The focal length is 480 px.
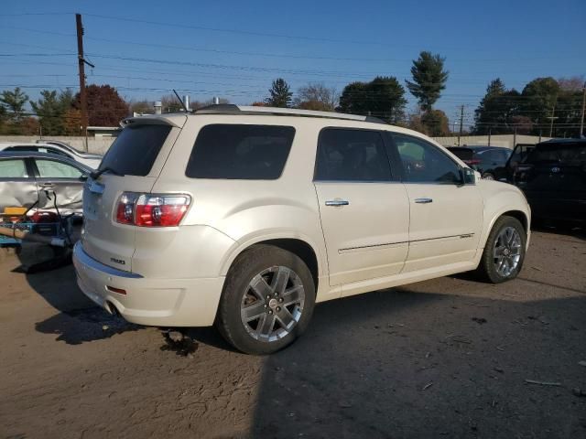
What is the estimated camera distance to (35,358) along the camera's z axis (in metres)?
3.71

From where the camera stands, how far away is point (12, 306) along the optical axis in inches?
193

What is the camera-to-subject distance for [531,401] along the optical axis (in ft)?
10.1

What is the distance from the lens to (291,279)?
3.79m

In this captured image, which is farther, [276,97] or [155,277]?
[276,97]

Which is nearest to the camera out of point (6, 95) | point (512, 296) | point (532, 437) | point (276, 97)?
point (532, 437)

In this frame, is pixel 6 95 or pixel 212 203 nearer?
pixel 212 203

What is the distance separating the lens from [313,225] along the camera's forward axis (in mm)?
3777

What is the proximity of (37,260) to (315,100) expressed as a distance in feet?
161

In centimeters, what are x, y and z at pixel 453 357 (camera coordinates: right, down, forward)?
(123, 106, 369)

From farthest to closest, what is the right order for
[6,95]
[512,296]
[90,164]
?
[6,95], [90,164], [512,296]

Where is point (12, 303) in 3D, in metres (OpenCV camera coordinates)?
(-2.92, 0.87, 5.00)

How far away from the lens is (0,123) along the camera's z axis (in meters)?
48.2

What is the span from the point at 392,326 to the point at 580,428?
1756 millimetres

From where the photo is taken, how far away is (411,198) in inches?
177

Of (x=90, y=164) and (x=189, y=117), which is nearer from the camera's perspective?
(x=189, y=117)

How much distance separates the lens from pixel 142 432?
108 inches

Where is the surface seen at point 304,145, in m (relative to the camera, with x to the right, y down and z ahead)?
(0.09, -0.60, 3.92)

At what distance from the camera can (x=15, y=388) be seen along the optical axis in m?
3.24

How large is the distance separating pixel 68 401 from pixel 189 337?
1134mm

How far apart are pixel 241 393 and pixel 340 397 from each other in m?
0.65

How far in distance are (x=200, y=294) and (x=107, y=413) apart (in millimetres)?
914

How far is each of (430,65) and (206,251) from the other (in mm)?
81059
